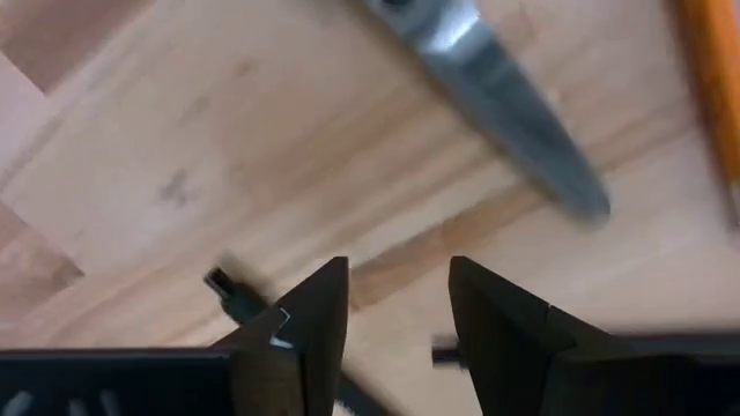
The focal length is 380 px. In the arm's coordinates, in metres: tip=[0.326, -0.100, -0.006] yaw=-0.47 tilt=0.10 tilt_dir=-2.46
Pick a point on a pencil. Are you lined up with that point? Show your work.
Pencil: pixel (720, 62)
Spot straight below the gripper: (406, 270)
Offset right in the image ≈ 0.067 m
Offset up in the image ≈ 0.059 m
Image right, in the arm's axes = (cos(yaw), sin(yaw)) = (cos(-0.47), sin(-0.47)) = (0.892, -0.453)
Image up, in the arm's axes = (-sin(yaw), cos(yaw)) = (0.453, 0.892)
Move = offset right * image right + offset up * image up = 0.067 * (0.892, -0.453) + 0.059 * (0.453, 0.892) = (0.086, 0.022) m
New position = tip + move = (0.326, -0.100) + (0.086, 0.022) = (0.412, -0.078) m
Length of the move = sqrt(0.086^2 + 0.022^2) = 0.089 m
Lined up (within 0.02 m)? 0.089 >= 0.02, so no
